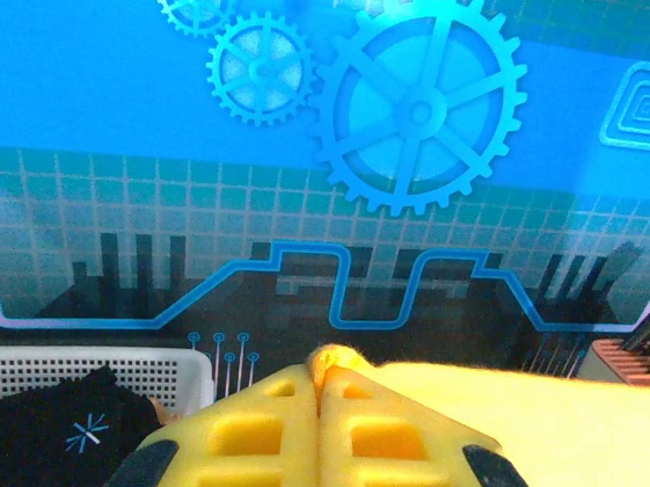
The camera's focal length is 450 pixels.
What's the camera depth reading for the spot at 8,254? -> 21.7 in
closer to camera: the spot at 29,387 or the spot at 85,168? -> the spot at 85,168
What's the distance to the spot at 372,218 from the camera position? -> 24.9 in
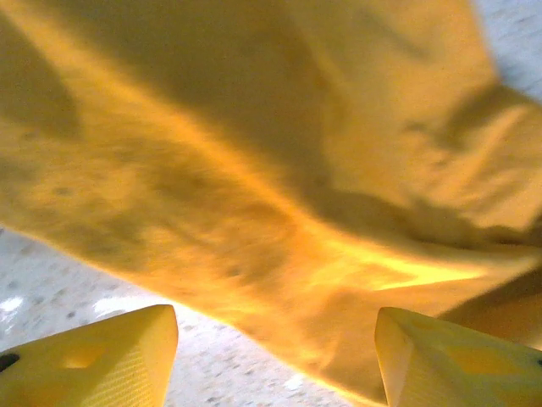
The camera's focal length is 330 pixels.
What's the camera depth reading for the spot at 240,219? -> 4.7 in
closer to camera: the spot at 481,191 or the spot at 235,72? -> the spot at 235,72
What's the distance to the spot at 110,330 from the camera position? -> 2.9 in
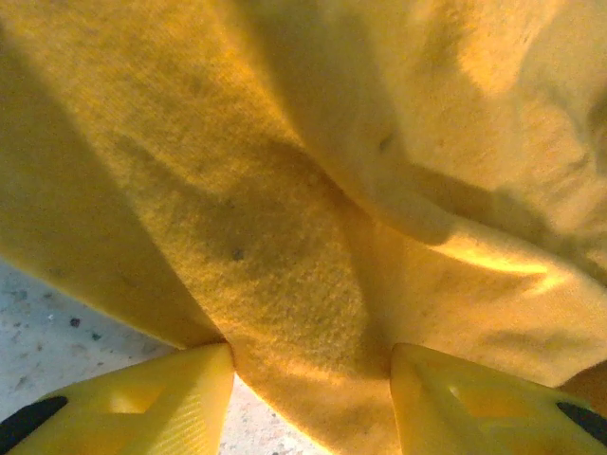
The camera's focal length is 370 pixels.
What's the camera depth reading for the spot at 27,84? -> 2.4 in
closer to camera: the spot at 141,193 or the spot at 365,374? -> the spot at 141,193
What's the distance to the spot at 425,269 from the camera position? -> 3.9 in
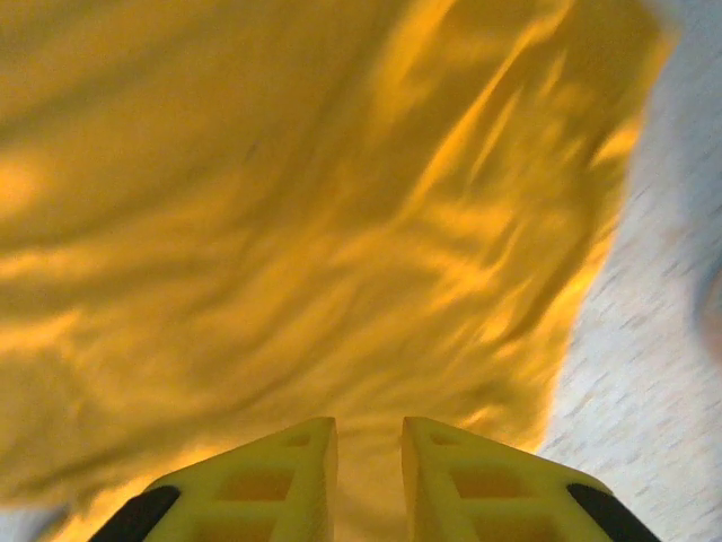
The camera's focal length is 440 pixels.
What's the camera depth reading for the spot at 429,101? -> 6.4 in
What's the distance to the spot at 282,88 from the camera position? -> 6.2 in
